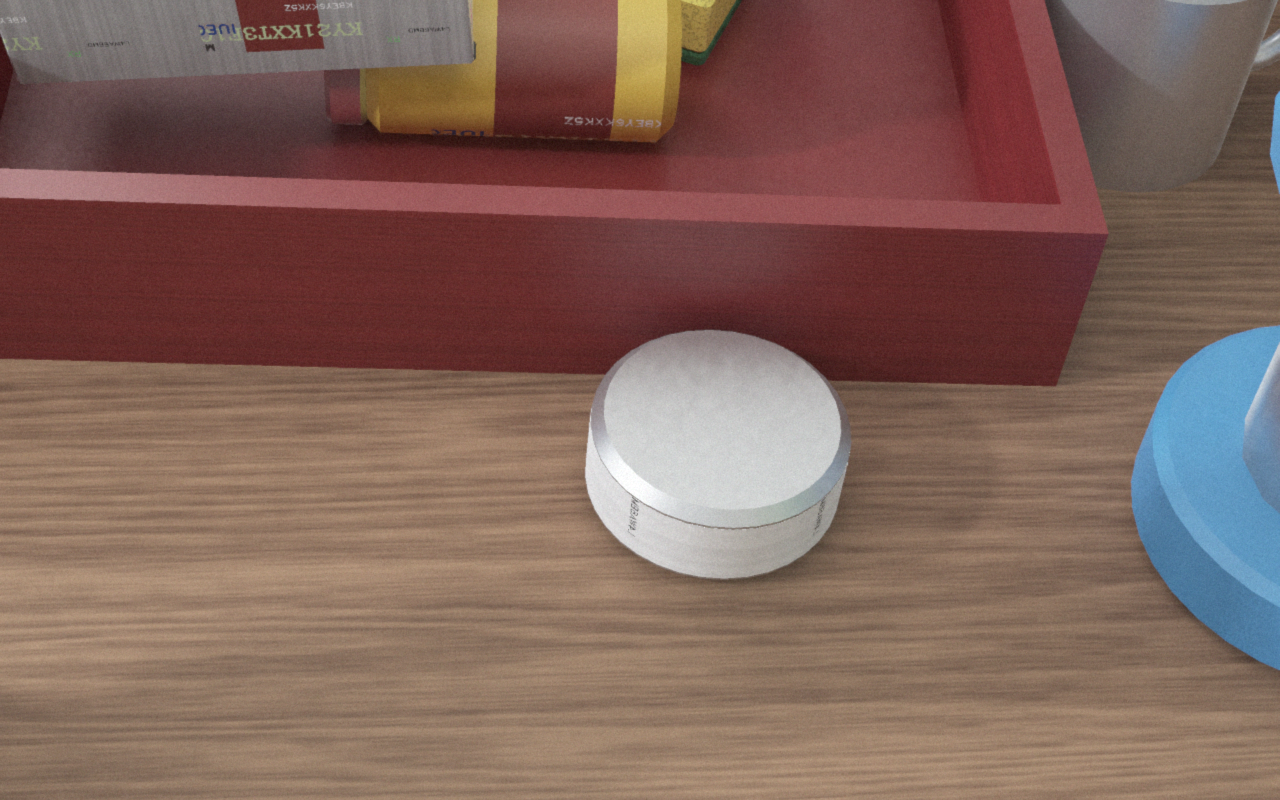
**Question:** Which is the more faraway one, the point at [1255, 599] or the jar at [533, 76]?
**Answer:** My answer is the jar at [533, 76].

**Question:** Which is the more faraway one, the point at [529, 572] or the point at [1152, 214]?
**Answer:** My answer is the point at [1152, 214].

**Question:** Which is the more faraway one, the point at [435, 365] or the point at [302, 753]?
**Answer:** My answer is the point at [435, 365].

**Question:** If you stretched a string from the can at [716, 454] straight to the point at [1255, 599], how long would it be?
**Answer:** It's about 6.8 in.

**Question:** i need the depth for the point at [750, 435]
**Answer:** The camera is 26.2 in from the point at [750, 435].

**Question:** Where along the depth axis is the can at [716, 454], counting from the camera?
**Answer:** I'd estimate 25.9 in.

